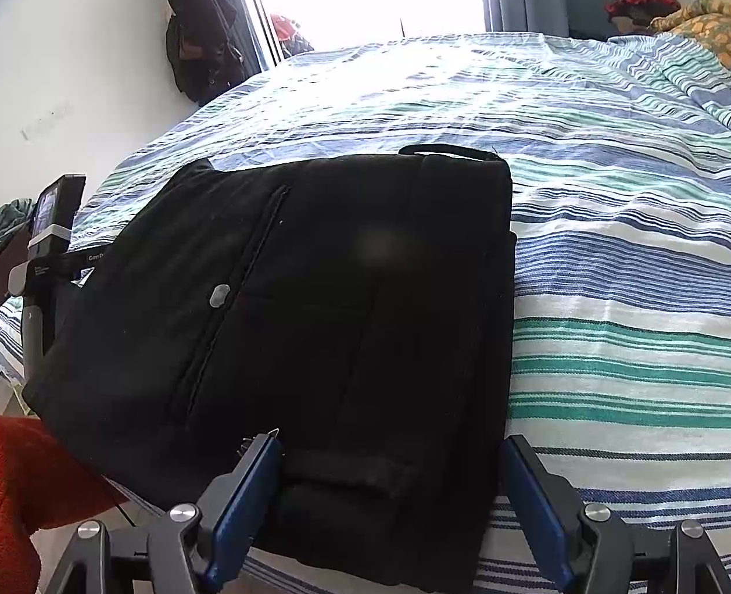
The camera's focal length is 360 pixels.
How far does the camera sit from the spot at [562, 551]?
about 5.2 cm
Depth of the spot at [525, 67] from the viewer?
about 63.5 cm
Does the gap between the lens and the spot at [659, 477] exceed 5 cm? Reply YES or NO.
YES
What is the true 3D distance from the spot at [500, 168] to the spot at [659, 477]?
about 14.3 cm
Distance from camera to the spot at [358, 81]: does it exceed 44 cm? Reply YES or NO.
YES
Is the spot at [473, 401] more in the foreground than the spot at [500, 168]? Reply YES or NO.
YES
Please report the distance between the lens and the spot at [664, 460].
about 8.1 cm
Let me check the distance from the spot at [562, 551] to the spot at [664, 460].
about 6.9 cm
